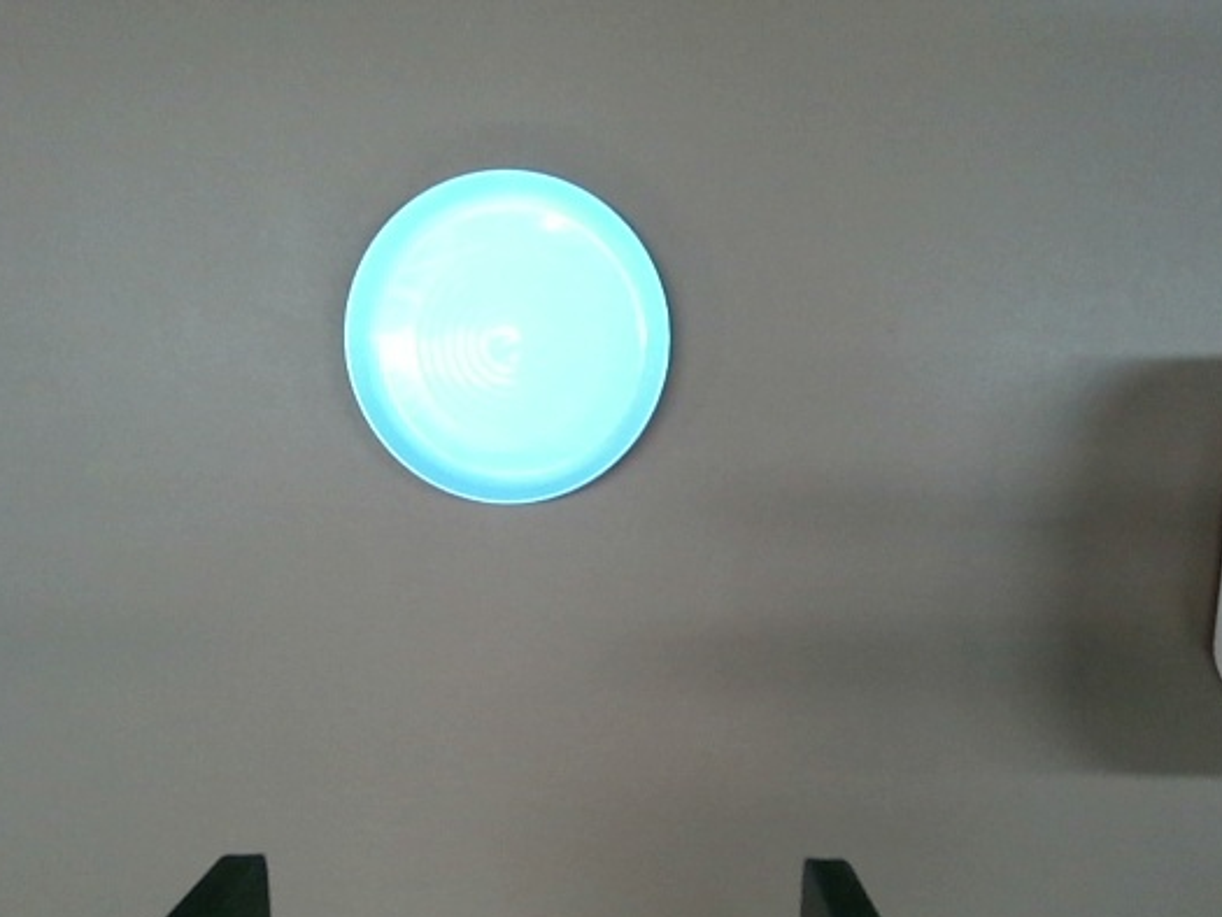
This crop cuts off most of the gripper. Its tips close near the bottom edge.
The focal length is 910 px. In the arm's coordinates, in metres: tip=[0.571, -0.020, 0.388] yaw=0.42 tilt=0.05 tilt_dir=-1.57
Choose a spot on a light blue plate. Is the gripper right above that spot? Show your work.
Light blue plate: at (510, 333)
Spot straight below the gripper: (587, 587)
Error right in the image ~ -0.041 m
Error up in the image ~ 0.150 m
Image right, in the arm's axes = (cos(yaw), sin(yaw)) = (cos(0.42), sin(0.42)) = (0.913, 0.408)
Image up, in the arm's axes = (-sin(yaw), cos(yaw)) = (-0.408, 0.913)
Move = error right * image right + error up * image up = -0.041 * (0.913, 0.408) + 0.150 * (-0.408, 0.913) = (-0.099, 0.120) m
Goal = tip + move = (0.571, -0.020) + (-0.099, 0.120) = (0.472, 0.100) m
Distance to move = sqrt((-0.099)**2 + 0.120**2) = 0.156 m
Lined up (within 0.02 m)? 0.156 >= 0.02, so no
